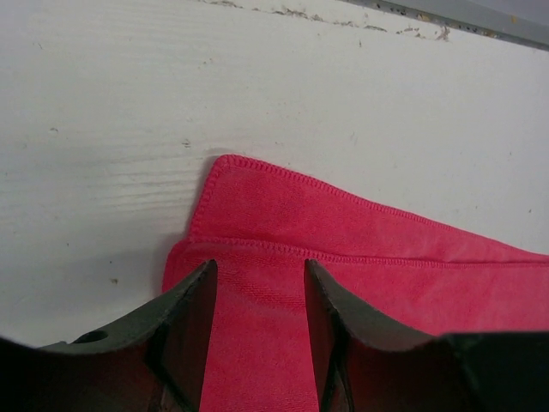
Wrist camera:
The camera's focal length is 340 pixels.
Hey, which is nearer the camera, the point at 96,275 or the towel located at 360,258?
the point at 96,275
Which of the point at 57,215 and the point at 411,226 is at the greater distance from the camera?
the point at 411,226
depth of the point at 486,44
32.5 cm
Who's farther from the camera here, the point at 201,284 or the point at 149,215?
the point at 149,215
